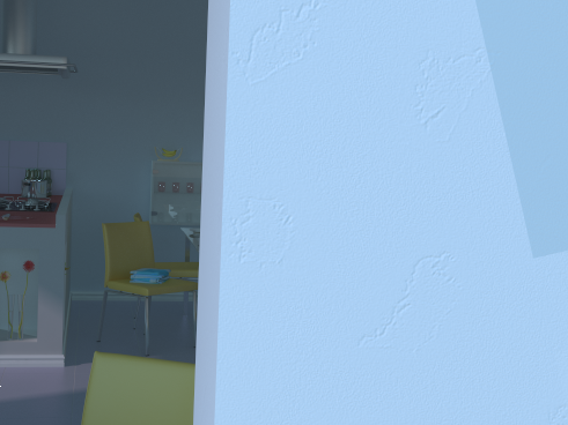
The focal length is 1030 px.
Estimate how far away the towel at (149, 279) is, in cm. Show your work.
Endpoints: (130, 278), (167, 280)
Physical size ≈ 21.2 cm
Apparent size = √((167 − 130)² + (280 − 278)²) = 37 px
Distance from the camera = focal length × physical size / apparent size = 1030 × 21.2 / 37 = 590.2 cm
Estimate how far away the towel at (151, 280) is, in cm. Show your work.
Endpoints: (130, 280), (165, 281)
Physical size ≈ 20.0 cm
Apparent size = √((165 − 130)² + (281 − 280)²) = 35 px
Distance from the camera = focal length × physical size / apparent size = 1030 × 20.0 / 35 = 588.6 cm
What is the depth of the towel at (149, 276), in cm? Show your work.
Endpoints: (130, 276), (169, 276)
Physical size ≈ 22.2 cm
Apparent size = 169 − 130 = 39 px
Distance from the camera = focal length × physical size / apparent size = 1030 × 22.2 / 39 = 586.3 cm
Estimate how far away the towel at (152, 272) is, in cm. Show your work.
Endpoints: (130, 272), (169, 273)
Physical size ≈ 22.7 cm
Apparent size = √((169 − 130)² + (273 − 272)²) = 39 px
Distance from the camera = focal length × physical size / apparent size = 1030 × 22.7 / 39 = 599.5 cm
